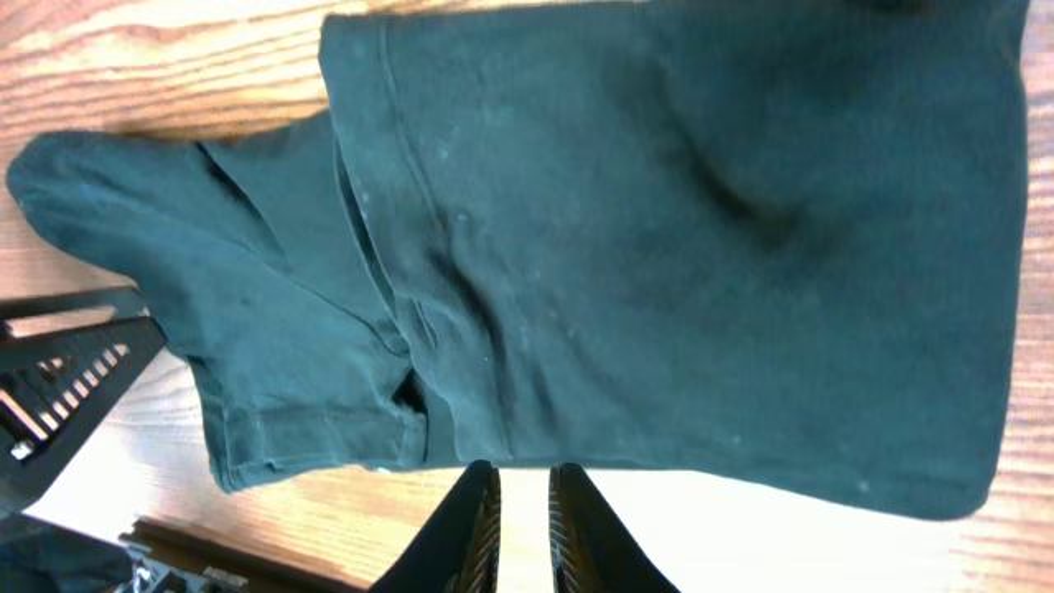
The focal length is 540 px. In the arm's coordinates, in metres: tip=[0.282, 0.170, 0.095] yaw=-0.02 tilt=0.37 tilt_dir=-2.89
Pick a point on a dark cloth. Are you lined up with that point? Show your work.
Dark cloth: at (623, 244)
Where the gripper would land: (618, 282)
Offset right in the image ~ 0.000 m
Offset up in the image ~ 0.011 m
Image right, in the arm's axes = (cos(yaw), sin(yaw)) = (cos(-0.02), sin(-0.02)) = (1.000, -0.020)
Image up, in the arm's axes = (-sin(yaw), cos(yaw)) = (0.020, 1.000)
Move = offset right * image right + offset up * image up = 0.000 * (1.000, -0.020) + 0.011 * (0.020, 1.000) = (0.000, 0.011) m
Goal = tip + move = (0.282, 0.170) + (0.000, 0.011) = (0.282, 0.181) m
Length of the move = sqrt(0.000**2 + 0.011**2) = 0.011 m
Lined up (within 0.02 m)? 0.011 < 0.02, so yes
